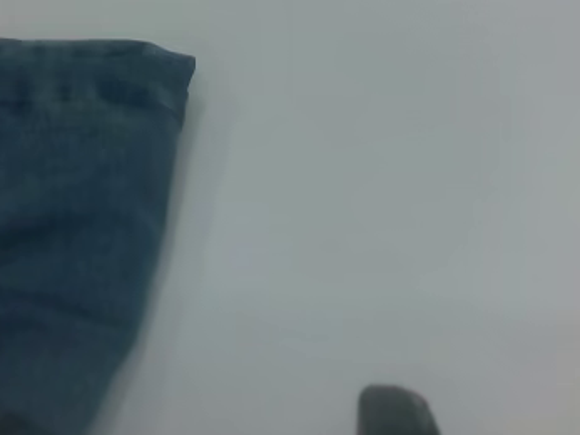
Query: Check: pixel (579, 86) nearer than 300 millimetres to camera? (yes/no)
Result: no
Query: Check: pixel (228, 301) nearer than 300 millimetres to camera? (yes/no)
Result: no
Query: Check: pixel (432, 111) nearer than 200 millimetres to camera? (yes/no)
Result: no
